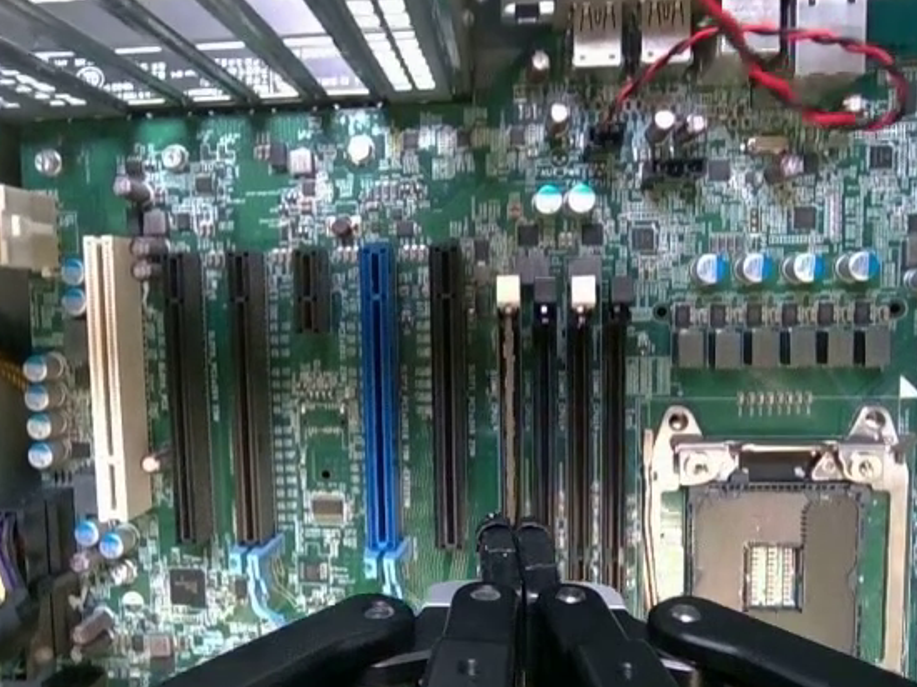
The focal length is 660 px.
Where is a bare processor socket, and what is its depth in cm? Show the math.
Position in the image: (774, 549)
Edges: (646, 536), (908, 539)
Size in the image = √((908 - 646)² + (539 - 536)²) = 262 px
Physical size ≈ 7.6 cm
Distance = focal length × physical size / size in the image = 660 × 7.6 / 262 = 19.1 cm
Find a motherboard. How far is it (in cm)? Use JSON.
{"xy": [320, 421], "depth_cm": 20.5}
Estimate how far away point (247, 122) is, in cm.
20.0
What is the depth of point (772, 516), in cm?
19.3
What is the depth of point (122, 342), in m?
0.20
